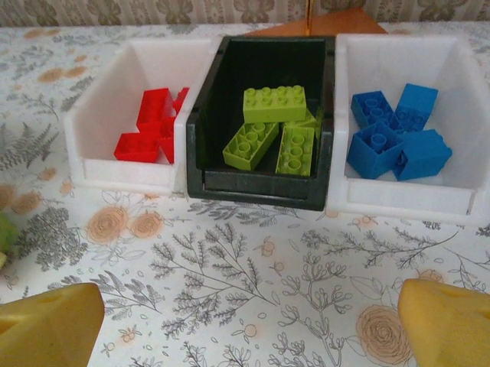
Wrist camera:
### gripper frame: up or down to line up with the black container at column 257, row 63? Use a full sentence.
In the gripper frame, the vertical direction toward the black container at column 257, row 63 is up.

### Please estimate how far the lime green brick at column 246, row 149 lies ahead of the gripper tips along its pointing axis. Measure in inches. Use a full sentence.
Along the gripper's pointing direction, the lime green brick at column 246, row 149 lies ahead of the fingertips by 8.8 in.

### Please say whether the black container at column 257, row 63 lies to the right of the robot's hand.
Yep.

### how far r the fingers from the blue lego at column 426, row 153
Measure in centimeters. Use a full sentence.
From the end effector fingertips to the blue lego at column 426, row 153 it is 23.7 cm.

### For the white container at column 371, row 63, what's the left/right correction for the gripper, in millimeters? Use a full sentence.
The TCP must translate sideways to align with the white container at column 371, row 63, by 132 mm right.

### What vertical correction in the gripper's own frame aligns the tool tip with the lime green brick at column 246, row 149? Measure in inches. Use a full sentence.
For the arm to point straight at the lime green brick at column 246, row 149, its up/down shift in the gripper's own frame is 1.1 in down.

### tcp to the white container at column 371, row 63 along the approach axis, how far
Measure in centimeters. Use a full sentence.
The axial distance from the jaws to the white container at column 371, row 63 is 26.6 cm.

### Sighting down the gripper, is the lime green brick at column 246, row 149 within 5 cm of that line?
Yep.

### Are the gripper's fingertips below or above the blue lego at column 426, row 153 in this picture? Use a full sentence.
The gripper's fingertips appear below the blue lego at column 426, row 153 in the picture.

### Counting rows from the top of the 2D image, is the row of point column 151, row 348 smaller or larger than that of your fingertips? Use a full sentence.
The row number is larger for point column 151, row 348.

